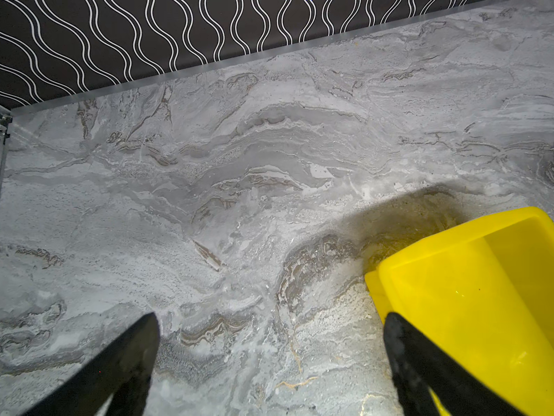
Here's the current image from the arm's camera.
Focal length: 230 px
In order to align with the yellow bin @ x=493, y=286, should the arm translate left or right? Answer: Right.
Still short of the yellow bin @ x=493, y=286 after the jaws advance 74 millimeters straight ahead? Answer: Yes.
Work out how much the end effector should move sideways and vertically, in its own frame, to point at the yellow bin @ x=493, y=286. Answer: 263 millimeters to the right, 124 millimeters down.
